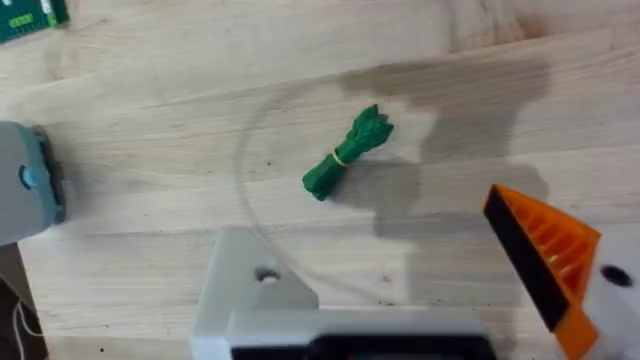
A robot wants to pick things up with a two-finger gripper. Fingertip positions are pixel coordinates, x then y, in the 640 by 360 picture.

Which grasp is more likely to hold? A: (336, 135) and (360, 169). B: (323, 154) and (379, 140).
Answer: A

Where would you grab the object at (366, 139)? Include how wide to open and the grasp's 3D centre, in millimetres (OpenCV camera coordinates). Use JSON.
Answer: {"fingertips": [[332, 137], [362, 170]], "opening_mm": 42, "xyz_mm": [28, -28, 336]}

